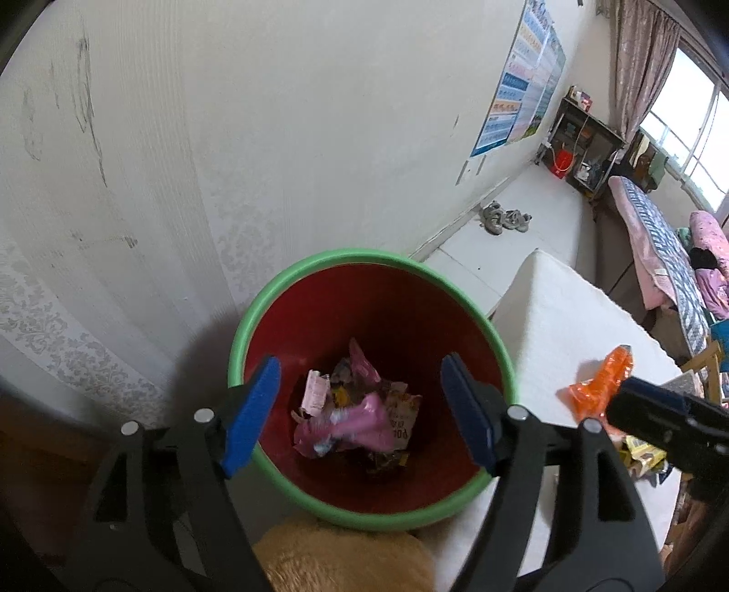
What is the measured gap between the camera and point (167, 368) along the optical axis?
12.53 inches

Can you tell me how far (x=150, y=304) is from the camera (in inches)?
9.55

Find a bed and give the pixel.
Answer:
[656,246]

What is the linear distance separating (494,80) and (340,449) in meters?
0.822

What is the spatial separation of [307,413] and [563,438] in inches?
14.37

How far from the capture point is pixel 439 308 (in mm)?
291

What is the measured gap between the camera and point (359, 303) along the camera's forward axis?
0.325m

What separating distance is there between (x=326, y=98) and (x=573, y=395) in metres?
0.434

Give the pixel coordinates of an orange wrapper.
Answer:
(602, 383)

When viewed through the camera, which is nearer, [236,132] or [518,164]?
[236,132]

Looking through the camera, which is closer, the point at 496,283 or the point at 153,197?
the point at 153,197

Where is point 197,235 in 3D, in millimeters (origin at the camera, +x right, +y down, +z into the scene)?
(-169, -52, 248)

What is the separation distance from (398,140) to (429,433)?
435mm

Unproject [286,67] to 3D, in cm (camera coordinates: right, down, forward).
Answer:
(-6.9, -20.0, 19.1)

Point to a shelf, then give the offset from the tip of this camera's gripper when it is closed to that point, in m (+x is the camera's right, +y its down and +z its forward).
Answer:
(583, 146), offset (2.056, -1.340, 1.610)

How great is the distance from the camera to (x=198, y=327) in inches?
13.03

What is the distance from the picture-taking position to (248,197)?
0.273 m

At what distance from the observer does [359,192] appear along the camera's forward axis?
0.431m

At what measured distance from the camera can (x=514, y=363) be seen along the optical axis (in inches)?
10.58
